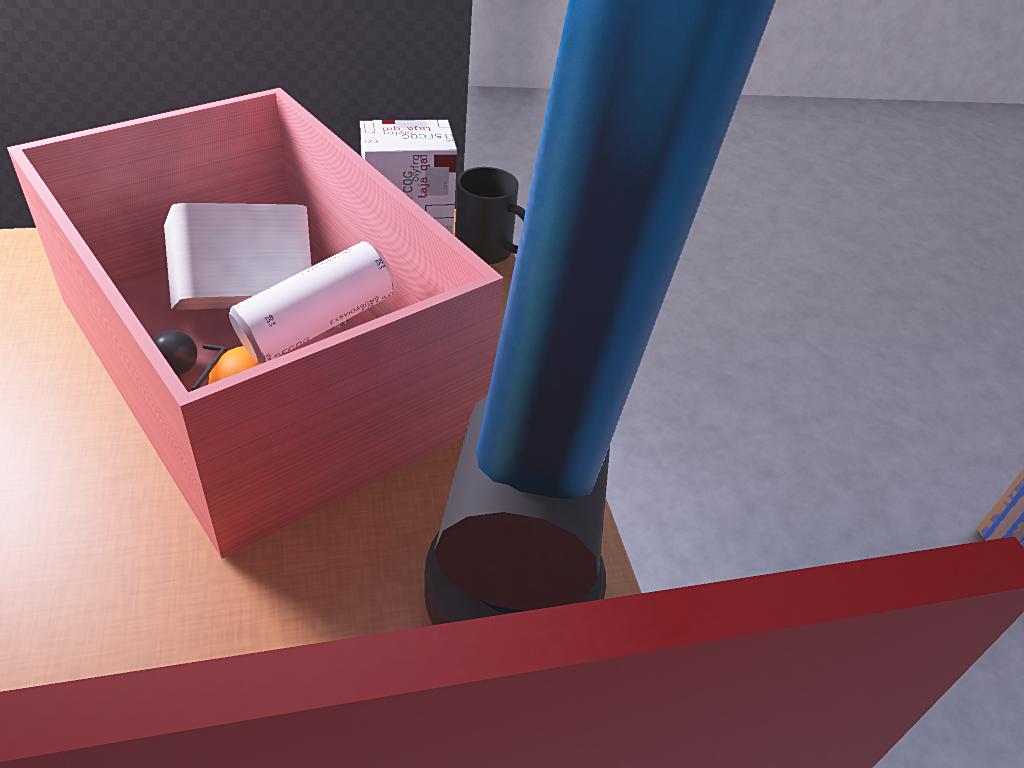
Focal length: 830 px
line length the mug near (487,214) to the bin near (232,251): 12 inches
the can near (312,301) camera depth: 27 inches
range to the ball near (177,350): 30 inches
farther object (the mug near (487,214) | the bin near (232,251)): the mug
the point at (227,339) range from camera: 32 inches
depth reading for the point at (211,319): 33 inches
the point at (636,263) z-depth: 15 inches
